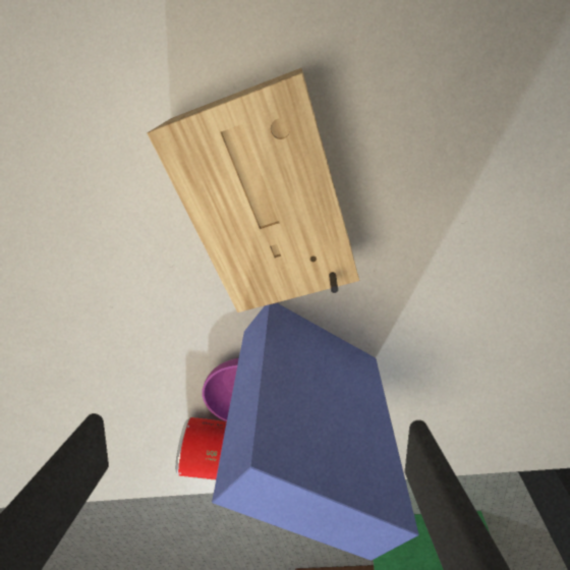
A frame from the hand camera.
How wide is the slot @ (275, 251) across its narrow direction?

6 mm.

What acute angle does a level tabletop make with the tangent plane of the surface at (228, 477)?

90 degrees.

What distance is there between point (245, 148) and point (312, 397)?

221 mm.

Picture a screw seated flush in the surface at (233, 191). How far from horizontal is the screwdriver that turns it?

90 degrees.

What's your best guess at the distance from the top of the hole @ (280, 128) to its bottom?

4 mm.

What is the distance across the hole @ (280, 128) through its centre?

14 mm.

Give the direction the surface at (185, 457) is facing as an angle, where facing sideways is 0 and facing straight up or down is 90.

55 degrees.

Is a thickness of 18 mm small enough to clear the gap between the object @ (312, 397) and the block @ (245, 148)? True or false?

True.

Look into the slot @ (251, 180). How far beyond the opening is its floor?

5 mm.

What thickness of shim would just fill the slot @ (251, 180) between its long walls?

18 mm.

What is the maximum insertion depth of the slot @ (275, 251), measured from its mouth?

5 mm.

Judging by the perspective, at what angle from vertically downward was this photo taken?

33 degrees.

